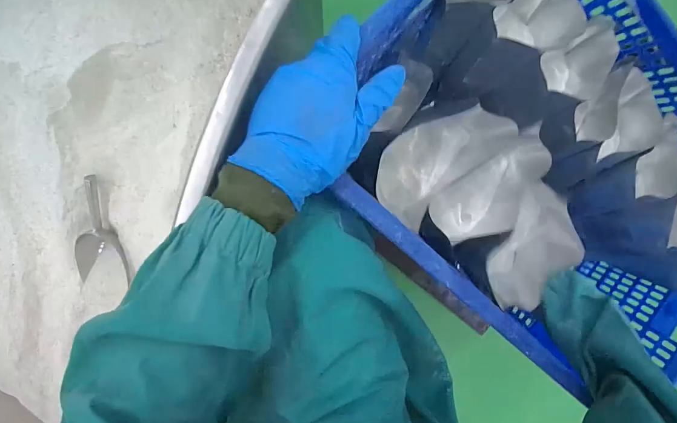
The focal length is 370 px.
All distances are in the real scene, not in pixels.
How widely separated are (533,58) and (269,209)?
1.061ft

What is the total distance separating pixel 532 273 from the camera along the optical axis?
0.423m

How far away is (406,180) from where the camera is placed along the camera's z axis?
503 mm

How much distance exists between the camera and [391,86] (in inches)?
9.96

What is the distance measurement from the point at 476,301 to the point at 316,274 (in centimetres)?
13.8

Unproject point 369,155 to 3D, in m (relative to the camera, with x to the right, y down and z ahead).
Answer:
(0.029, -0.055, 0.362)

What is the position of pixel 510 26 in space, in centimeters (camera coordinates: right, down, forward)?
(24.6, -28.9, 47.0)

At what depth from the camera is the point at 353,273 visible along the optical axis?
294 mm

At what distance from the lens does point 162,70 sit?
14.31 inches

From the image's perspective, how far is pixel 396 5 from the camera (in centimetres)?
26.5

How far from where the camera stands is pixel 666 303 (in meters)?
0.407

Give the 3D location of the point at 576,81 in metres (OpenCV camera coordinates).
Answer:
(0.354, -0.216, 0.466)

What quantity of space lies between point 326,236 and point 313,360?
96 millimetres

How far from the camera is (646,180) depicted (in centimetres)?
46.9

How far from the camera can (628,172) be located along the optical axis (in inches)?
14.88
